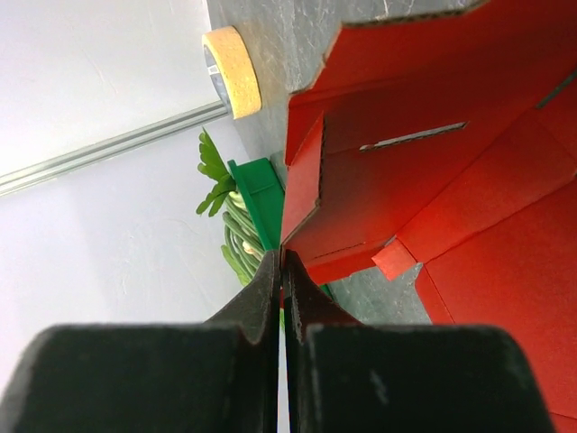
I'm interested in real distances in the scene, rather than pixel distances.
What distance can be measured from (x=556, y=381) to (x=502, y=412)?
0.482 ft

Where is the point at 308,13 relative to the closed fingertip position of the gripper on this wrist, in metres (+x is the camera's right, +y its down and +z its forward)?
(0.016, -0.150, 0.076)

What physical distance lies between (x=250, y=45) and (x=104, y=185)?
0.552 metres

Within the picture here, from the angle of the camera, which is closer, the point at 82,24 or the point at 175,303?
the point at 82,24

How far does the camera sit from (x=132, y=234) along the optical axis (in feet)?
2.516

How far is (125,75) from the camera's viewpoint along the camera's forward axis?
62.5cm

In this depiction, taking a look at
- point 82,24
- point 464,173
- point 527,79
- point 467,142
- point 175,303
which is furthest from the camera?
point 175,303

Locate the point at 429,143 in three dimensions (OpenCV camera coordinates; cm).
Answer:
(4.5, -2.3, 11.0)

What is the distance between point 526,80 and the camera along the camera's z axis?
0.309 ft

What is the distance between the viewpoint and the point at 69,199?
2.527ft

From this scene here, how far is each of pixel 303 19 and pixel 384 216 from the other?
156 millimetres

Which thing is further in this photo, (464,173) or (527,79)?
(464,173)

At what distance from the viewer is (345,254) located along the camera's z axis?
0.679 feet

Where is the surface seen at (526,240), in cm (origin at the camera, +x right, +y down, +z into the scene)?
(8.7, 0.9, 12.8)

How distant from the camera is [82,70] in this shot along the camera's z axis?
1.888 feet

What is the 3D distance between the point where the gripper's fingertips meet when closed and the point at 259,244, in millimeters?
373

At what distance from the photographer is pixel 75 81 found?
591 mm

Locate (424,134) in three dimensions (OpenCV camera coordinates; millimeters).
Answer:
(42, -25, 106)

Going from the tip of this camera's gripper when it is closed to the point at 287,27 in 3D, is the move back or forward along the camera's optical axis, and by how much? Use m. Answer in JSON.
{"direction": "forward", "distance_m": 0.119}

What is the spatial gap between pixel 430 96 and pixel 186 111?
79.6cm

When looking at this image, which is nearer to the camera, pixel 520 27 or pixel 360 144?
pixel 520 27

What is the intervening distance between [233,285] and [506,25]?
29.02 inches

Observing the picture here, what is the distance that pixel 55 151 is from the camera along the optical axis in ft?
2.441

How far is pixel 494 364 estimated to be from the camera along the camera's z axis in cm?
3.2

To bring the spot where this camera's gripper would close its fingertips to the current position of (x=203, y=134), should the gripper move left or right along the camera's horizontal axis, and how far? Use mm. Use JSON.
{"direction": "left", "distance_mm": 113}

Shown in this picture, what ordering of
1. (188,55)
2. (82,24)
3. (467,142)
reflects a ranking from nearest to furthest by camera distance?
(467,142) → (82,24) → (188,55)

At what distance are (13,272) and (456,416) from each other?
91.9cm
